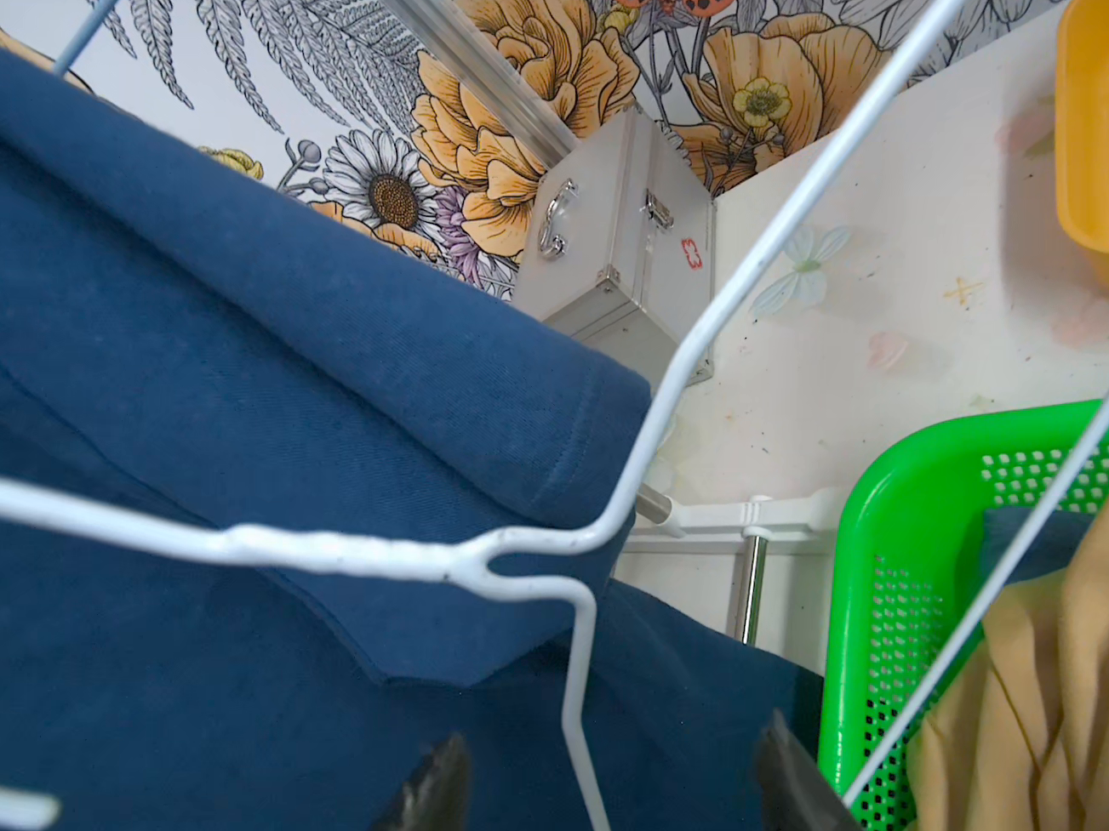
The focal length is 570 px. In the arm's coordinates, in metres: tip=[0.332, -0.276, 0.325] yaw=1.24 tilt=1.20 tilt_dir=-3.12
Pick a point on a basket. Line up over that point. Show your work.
Basket: pixel (980, 463)
Going straight down, the gripper lands at: (988, 820)
Error right in the picture ≈ 0.043 m
Error up in the picture ≈ 0.155 m
Picture right, in the arm's axes = (cos(yaw), sin(yaw)) = (cos(1.24), sin(1.24)) = (0.325, 0.946)
Picture up, in the arm's axes = (-sin(yaw), cos(yaw)) = (-0.946, 0.325)
Move = error right × picture right + error up × picture up = 0.043 × (0.325, 0.946) + 0.155 × (-0.946, 0.325) = (-0.133, 0.091) m
Target = tip + move = (0.332, -0.276) + (-0.133, 0.091) = (0.199, -0.185) m
Distance to move = √((-0.133)² + 0.091²) = 0.161 m
Lined up before moving (within 0.02 m)? 0.161 ≥ 0.02, so no
